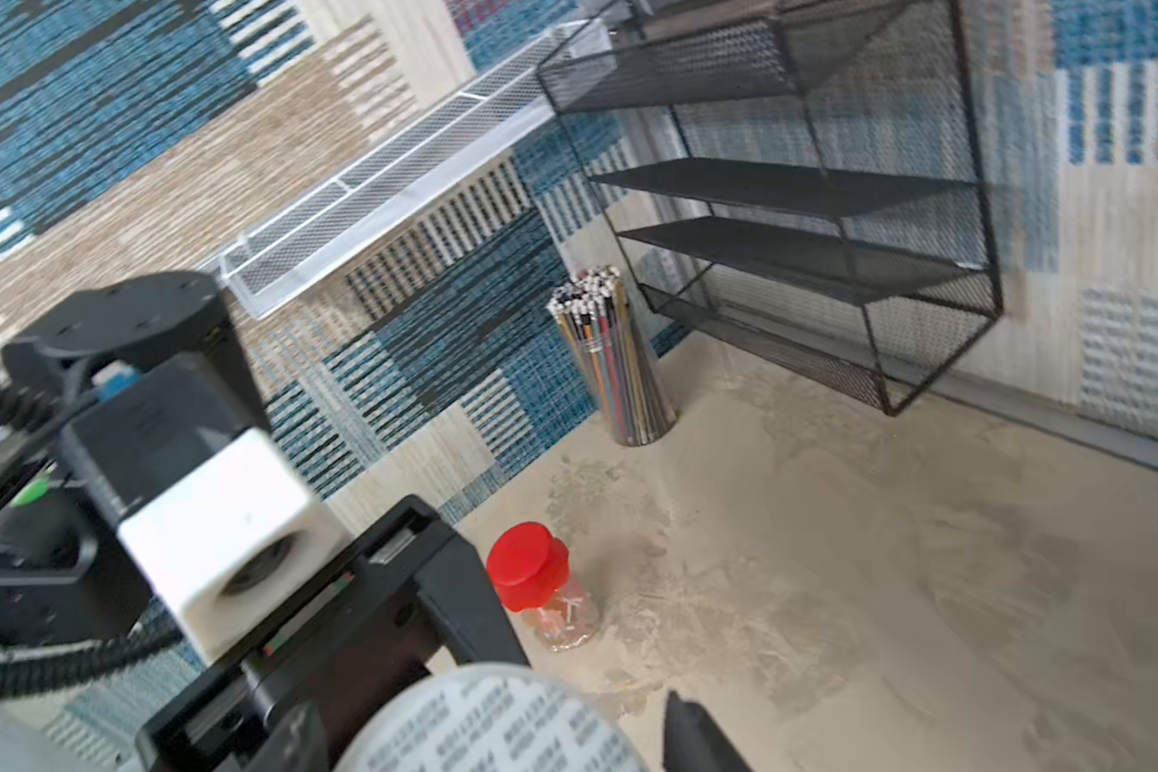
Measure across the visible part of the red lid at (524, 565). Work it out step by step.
Physical size ≈ 6.6 cm
Edges: (498, 539), (553, 594)
Size in pixels = √((553 - 498)² + (594 - 539)²) = 78 px
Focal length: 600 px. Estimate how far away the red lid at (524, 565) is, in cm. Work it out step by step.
Distance = focal length × physical size / size in pixels = 600 × 6.6 / 78 = 50.8 cm
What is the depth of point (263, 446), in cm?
12.0
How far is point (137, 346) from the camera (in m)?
0.18
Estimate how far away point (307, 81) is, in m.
0.62
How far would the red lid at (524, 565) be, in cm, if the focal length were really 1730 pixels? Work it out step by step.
Distance = focal length × physical size / size in pixels = 1730 × 6.6 / 78 = 146.4 cm
